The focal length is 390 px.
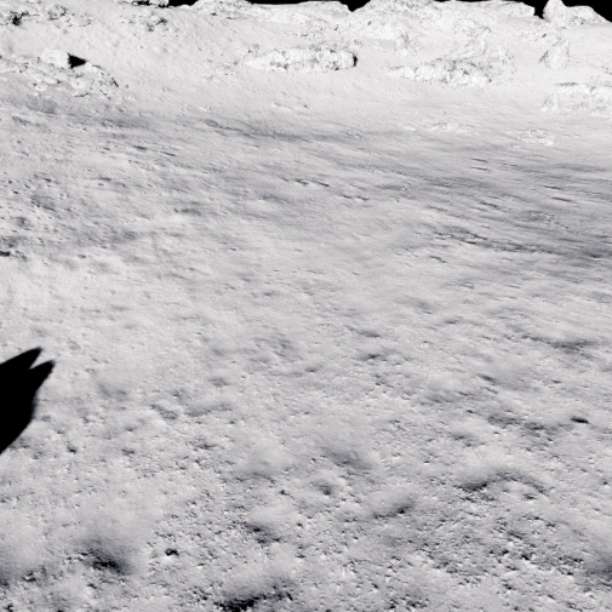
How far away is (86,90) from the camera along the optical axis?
36220 mm

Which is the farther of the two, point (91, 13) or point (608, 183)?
point (91, 13)

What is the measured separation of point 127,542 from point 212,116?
119 ft

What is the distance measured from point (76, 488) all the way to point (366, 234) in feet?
42.7

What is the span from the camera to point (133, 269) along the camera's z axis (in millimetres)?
14609

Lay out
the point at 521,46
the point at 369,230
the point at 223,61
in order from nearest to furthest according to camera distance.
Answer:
1. the point at 369,230
2. the point at 223,61
3. the point at 521,46

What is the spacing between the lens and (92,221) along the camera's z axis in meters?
17.6

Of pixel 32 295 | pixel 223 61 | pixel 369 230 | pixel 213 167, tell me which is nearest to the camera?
pixel 32 295

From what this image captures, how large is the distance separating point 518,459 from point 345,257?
9.60m

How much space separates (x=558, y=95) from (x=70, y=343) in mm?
49070

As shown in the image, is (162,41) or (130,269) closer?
(130,269)

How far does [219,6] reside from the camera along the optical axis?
186 ft

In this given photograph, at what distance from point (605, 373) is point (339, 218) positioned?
480 inches

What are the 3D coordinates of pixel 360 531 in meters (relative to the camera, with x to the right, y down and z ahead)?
(0.90, 3.69, 6.03)

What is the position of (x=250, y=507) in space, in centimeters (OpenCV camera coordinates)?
(-96, 355, 668)

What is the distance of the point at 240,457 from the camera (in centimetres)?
761

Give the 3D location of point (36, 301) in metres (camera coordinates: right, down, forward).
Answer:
(-8.47, -0.09, 13.16)

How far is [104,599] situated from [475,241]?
1533cm

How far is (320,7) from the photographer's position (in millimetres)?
61546

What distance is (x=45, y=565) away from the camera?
6265mm

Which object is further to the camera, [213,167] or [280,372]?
[213,167]

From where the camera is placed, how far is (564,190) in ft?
73.2

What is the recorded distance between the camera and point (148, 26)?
46317 mm
